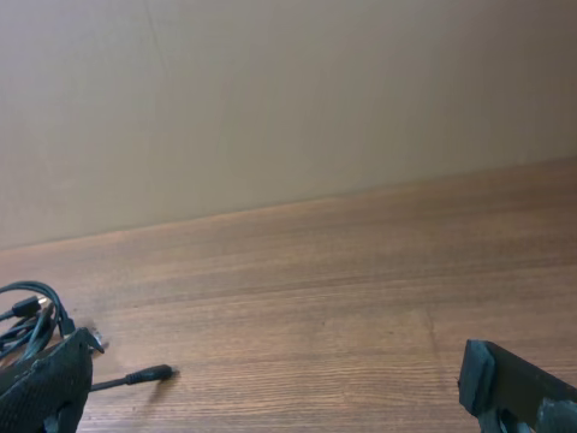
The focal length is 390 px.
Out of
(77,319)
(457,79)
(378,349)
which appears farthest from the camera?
(457,79)

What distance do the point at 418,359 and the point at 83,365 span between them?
27.9 centimetres

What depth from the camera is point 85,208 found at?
67.5 cm

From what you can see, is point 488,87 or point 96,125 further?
point 96,125

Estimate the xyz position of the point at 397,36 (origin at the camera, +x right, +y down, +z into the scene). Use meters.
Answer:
(0.146, -0.240, 0.521)

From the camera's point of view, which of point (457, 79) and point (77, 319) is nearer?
point (77, 319)

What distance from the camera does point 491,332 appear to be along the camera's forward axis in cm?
31.9

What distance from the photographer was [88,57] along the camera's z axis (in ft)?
1.832

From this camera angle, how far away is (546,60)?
1.709 feet

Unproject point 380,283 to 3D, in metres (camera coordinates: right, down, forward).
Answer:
(0.095, 0.069, 0.406)

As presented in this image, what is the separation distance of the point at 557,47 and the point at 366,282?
412 mm

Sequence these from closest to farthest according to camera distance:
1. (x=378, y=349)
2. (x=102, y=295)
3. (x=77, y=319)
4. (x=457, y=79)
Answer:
1. (x=378, y=349)
2. (x=77, y=319)
3. (x=102, y=295)
4. (x=457, y=79)

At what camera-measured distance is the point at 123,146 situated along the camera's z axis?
2.027 feet

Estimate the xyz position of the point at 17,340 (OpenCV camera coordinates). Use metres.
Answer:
(-0.295, 0.136, 0.417)

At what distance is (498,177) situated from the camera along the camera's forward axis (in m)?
0.563

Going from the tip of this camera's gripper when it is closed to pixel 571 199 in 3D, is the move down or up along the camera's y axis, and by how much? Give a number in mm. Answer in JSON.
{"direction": "up", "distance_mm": 56}

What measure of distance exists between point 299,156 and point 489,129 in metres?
0.280

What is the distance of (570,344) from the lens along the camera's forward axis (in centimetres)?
29.4

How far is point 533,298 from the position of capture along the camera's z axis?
342mm

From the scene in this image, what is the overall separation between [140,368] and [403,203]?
15.37 inches

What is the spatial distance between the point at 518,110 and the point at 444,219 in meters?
0.211

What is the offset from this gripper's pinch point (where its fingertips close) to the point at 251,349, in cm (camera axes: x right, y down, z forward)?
(-3.2, 8.8, 26.3)

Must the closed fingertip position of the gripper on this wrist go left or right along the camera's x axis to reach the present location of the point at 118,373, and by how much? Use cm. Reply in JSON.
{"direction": "left", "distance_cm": 16.0}

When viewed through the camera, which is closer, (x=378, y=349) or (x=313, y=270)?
(x=378, y=349)

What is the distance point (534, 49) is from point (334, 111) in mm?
273

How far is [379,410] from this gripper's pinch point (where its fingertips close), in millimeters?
221

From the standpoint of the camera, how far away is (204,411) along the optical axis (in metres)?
0.307
